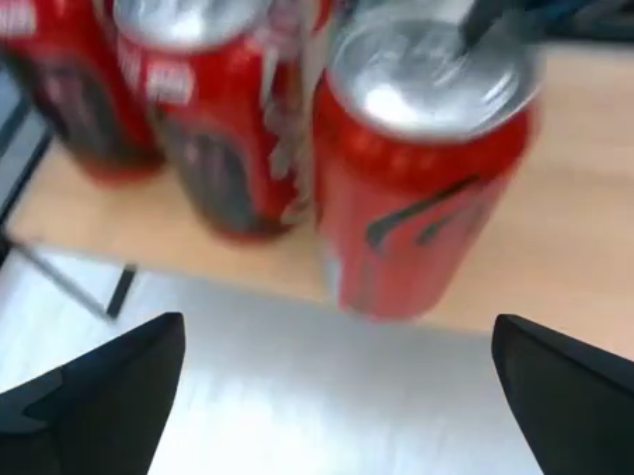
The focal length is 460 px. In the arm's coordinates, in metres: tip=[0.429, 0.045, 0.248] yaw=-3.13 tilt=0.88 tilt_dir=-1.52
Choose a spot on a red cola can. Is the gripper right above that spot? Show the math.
Red cola can: at (425, 112)
Going straight down, the gripper lands at: (318, 460)
Gap right in the image ~ 0.029 m
Gap up in the image ~ 0.052 m
Image right, in the arm's axes = (cos(yaw), sin(yaw)) = (cos(-3.13), sin(-3.13)) = (-1.000, -0.012)
Image up, in the arm's axes = (-sin(yaw), cos(yaw)) = (0.012, -1.000)
Move = gap right * image right + gap up * image up = 0.029 * (-1.000, -0.012) + 0.052 * (0.012, -1.000) = (-0.028, -0.052) m
Target = tip + move = (0.429, 0.045) + (-0.028, -0.052) = (0.401, -0.007) m
Length of the move = sqrt((-0.028)**2 + (-0.052)**2) = 0.059 m
Lined up (within 0.02 m)? 0.059 >= 0.02, so no
